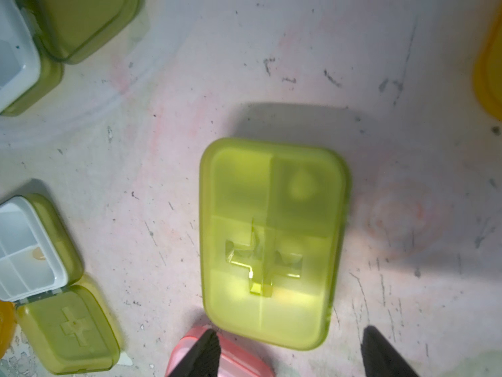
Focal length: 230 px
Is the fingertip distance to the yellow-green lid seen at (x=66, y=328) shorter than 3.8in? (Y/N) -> N
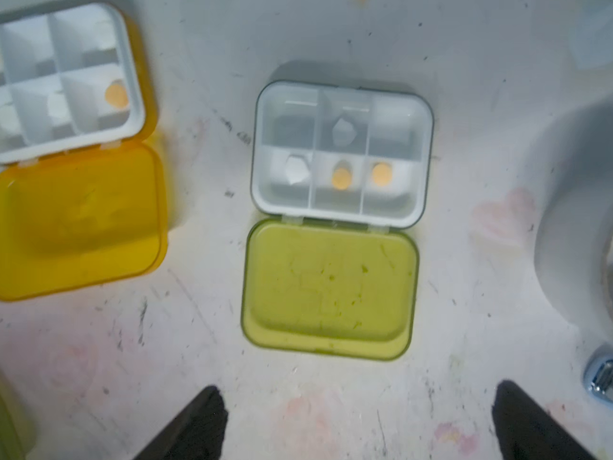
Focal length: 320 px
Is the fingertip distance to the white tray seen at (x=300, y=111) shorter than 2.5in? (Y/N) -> N
